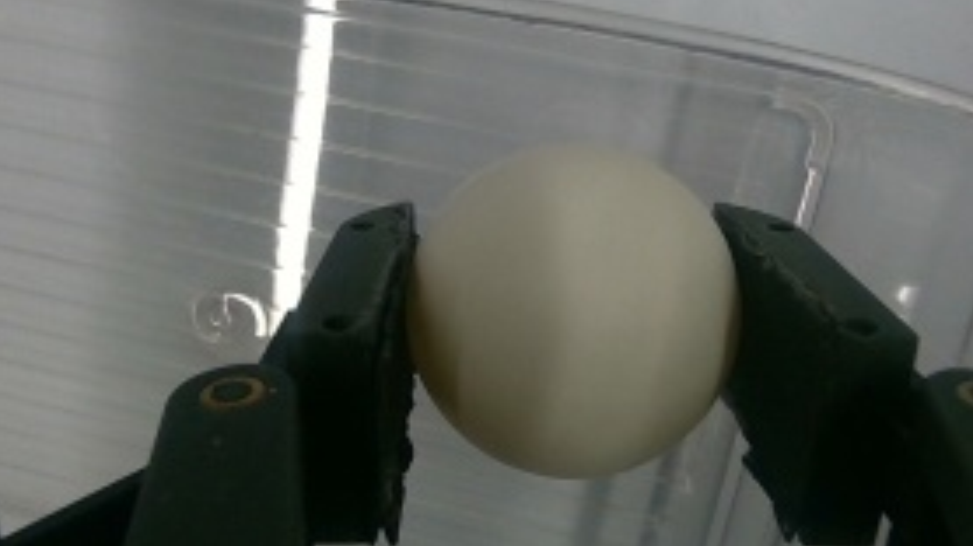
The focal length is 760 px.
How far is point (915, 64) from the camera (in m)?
0.154
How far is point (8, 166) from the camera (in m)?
0.188
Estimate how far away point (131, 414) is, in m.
0.202
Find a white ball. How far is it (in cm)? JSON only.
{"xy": [575, 292], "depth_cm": 8.0}
